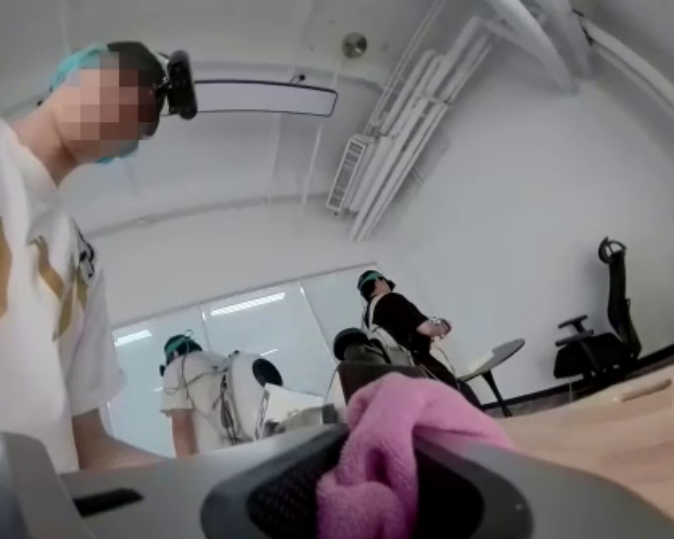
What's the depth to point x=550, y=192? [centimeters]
About 144.4 cm
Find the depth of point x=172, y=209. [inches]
About 102.4 in
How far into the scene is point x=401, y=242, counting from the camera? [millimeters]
About 3058 mm
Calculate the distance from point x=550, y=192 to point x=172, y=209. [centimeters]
About 369.6 cm
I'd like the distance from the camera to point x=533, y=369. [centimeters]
About 163.6 cm
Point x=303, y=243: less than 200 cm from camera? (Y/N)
N
